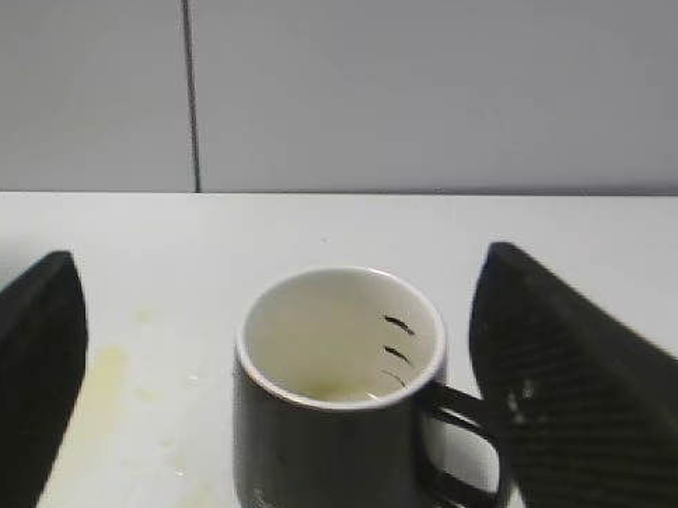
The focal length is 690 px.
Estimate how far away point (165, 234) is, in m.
0.467
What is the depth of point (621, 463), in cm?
7.6
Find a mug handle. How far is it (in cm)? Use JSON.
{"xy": [447, 405], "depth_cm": 24.1}
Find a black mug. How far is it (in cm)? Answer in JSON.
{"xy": [341, 391], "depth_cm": 31.2}
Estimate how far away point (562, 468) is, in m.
0.091
